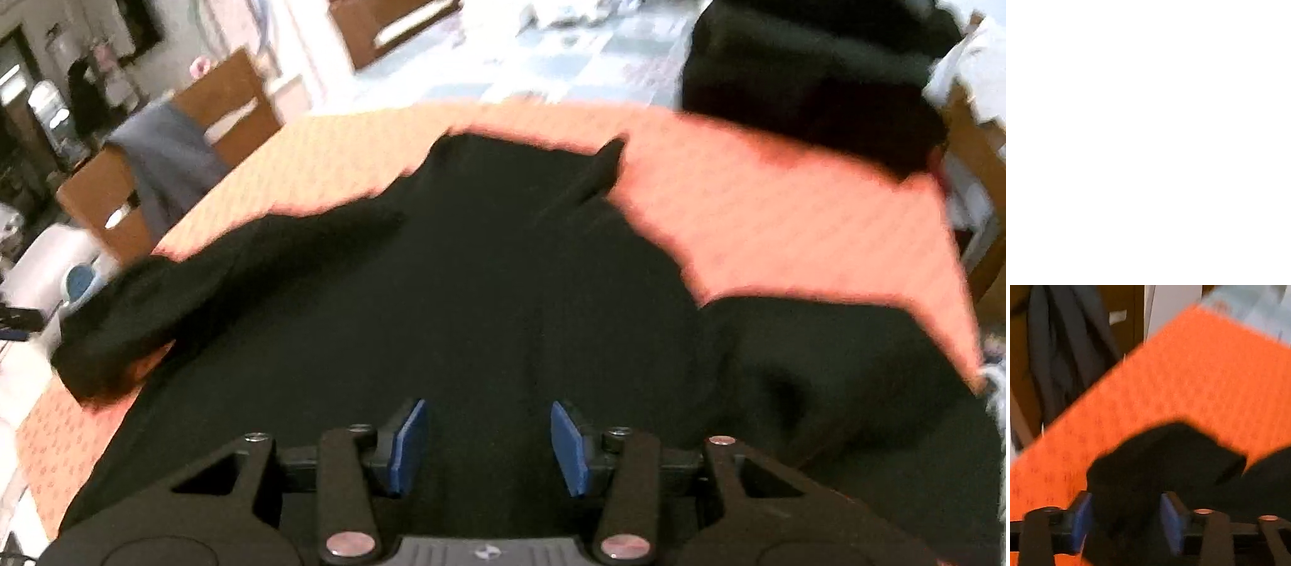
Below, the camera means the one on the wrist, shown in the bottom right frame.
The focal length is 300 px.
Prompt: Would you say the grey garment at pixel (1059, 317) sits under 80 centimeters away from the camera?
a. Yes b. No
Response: a

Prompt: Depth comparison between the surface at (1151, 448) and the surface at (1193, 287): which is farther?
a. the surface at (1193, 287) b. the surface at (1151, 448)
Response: a

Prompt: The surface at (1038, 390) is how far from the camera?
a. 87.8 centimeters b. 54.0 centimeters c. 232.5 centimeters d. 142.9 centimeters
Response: b

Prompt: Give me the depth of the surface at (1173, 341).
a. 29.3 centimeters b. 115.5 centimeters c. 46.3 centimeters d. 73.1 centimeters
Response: c

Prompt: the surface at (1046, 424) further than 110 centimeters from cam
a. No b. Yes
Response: a

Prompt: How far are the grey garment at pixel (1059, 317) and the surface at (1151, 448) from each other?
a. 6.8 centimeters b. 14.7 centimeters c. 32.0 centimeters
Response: c

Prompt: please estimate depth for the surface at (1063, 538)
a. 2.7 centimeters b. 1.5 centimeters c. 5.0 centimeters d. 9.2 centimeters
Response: d

